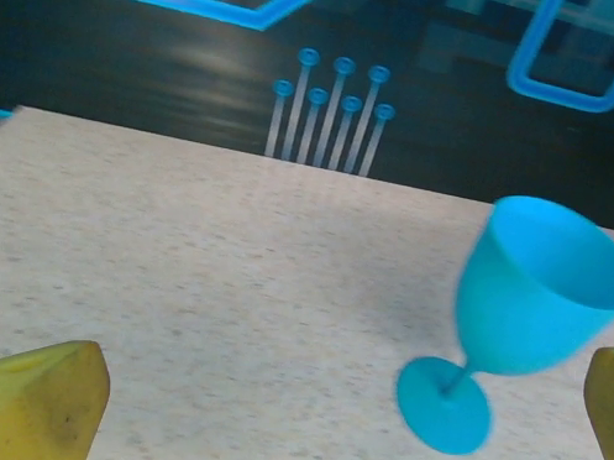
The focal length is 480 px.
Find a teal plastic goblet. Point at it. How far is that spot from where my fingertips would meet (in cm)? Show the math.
Where the fingertips would meet: at (344, 371), depth ≈ 9.3 cm
Teal plastic goblet: at (529, 313), depth ≈ 23.7 cm
Ahead = object depth - fingertip depth = 23.7 - 9.3 = 14.4 cm
Right of the fingertips ≈ 9.3 cm
Down from the fingertips ≈ 2.4 cm
Total distance = √(ahead² + right² + down²) = √(14.4² + 9.3² + 2.4²) = 17.3 cm
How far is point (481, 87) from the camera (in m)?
0.503
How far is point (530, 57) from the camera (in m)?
0.485
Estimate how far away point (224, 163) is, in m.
0.517
